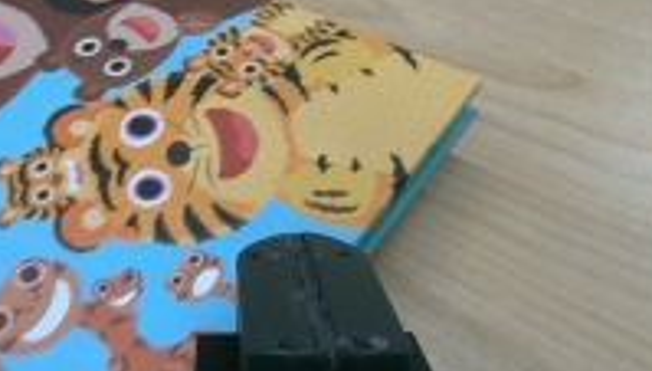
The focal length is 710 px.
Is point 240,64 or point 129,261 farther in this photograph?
point 240,64

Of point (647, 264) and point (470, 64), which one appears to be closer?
point (647, 264)

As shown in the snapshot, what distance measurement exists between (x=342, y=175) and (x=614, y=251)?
0.06m

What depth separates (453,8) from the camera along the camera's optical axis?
18.9 centimetres

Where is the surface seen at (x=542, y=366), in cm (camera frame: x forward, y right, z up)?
(12.7, 3.7, -3.2)

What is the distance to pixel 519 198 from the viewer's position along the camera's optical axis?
151mm

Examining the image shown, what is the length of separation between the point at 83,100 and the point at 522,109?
0.315 ft

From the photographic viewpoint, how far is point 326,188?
12.8 centimetres

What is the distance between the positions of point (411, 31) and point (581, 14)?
0.135 feet

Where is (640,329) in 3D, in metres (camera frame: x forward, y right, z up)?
(0.132, 0.055, -0.026)

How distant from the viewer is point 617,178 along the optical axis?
0.504 feet

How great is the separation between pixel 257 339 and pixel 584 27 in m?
0.14

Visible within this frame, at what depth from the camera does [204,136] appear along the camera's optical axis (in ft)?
0.46

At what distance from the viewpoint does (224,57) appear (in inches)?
6.06

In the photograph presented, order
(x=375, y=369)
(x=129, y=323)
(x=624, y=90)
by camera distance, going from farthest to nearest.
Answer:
1. (x=624, y=90)
2. (x=129, y=323)
3. (x=375, y=369)

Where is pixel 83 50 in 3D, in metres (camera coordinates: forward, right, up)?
(0.158, -0.055, 0.030)

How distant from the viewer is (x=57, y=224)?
0.13 metres

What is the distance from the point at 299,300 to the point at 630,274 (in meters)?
0.08

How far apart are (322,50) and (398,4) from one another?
4.9cm

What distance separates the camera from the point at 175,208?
0.13 metres

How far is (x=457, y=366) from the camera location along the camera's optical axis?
0.13 meters

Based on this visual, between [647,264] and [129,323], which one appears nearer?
[129,323]

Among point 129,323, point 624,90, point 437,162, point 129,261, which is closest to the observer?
point 129,323
